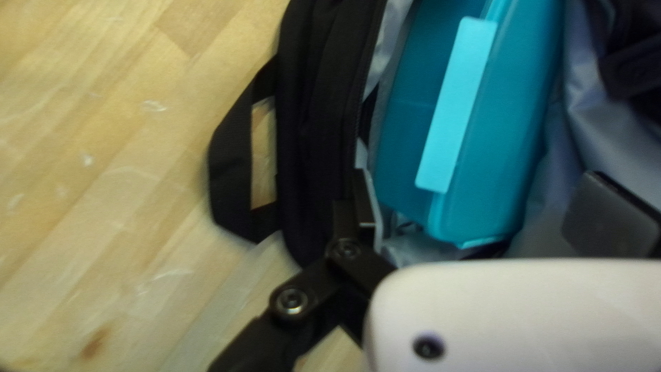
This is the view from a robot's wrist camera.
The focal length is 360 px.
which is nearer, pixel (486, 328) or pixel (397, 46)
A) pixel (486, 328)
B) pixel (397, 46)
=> A
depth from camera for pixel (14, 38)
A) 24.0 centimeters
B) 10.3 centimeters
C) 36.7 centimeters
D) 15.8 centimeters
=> D
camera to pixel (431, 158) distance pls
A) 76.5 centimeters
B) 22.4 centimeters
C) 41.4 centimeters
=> B
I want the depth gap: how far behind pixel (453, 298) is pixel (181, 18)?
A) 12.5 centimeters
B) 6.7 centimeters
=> A
